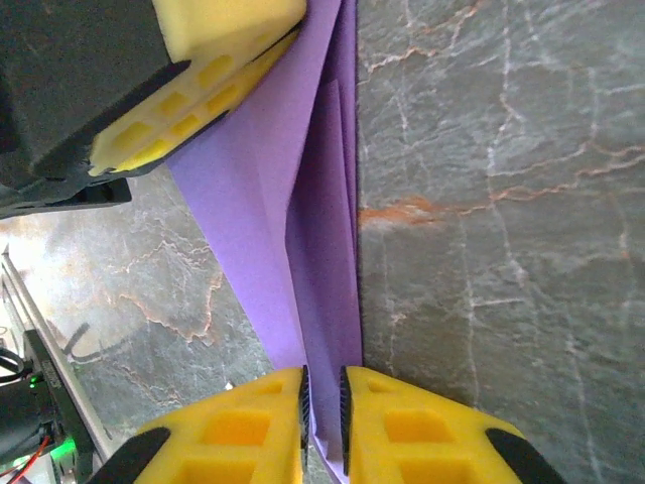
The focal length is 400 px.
1. Is the gripper pointing at the paper at column 278, row 231 tightly enough, meaning within 1 cm?
[a] Yes [b] No
b
2. Depth reading at the paper at column 278, row 231?
[a] 11.1 cm [b] 21.5 cm
a
